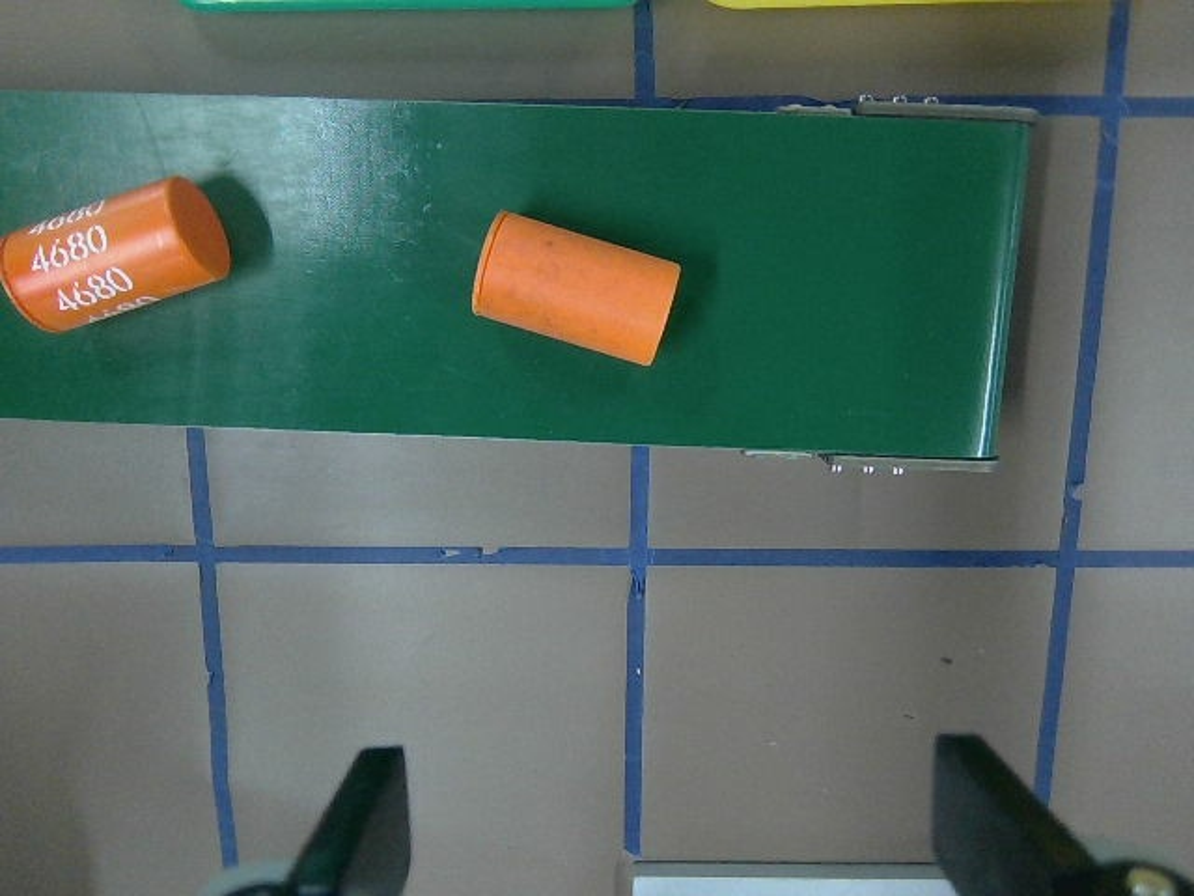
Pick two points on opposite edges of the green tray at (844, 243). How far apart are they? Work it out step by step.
Physical size ≈ 14.7 cm
Edges: (503, 436), (515, 104)
Apparent size = √((515 - 503)² + (436 - 104)²) = 332 px
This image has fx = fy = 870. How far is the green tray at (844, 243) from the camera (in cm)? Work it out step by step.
Depth = focal length · physical size / apparent size = 870 · 14.7 / 332 = 38.5 cm
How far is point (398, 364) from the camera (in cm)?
40.0
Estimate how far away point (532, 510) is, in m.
0.483
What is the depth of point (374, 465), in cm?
48.0
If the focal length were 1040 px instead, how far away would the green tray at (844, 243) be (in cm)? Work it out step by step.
Depth = focal length · physical size / apparent size = 1040 · 14.7 / 332 = 46.0 cm
